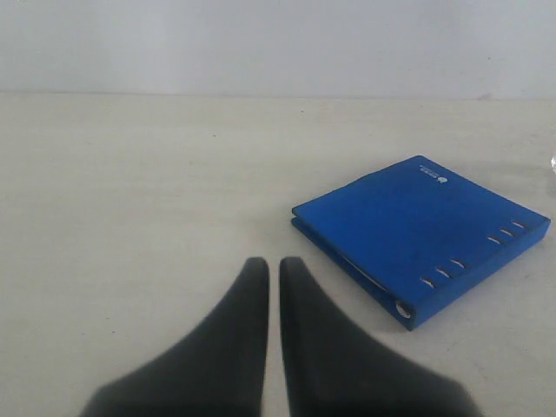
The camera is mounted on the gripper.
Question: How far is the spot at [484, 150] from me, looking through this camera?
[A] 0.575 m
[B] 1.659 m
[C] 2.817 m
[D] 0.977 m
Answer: [A]

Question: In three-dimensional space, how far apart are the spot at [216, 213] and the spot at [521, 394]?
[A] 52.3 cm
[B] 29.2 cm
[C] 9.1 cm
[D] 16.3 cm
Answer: [B]

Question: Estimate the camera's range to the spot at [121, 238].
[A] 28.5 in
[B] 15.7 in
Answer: [B]

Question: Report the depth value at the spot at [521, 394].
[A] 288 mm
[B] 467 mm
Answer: [A]

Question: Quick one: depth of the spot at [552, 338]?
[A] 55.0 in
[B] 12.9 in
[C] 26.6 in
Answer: [B]

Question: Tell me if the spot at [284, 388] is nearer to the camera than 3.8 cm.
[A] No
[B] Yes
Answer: [A]

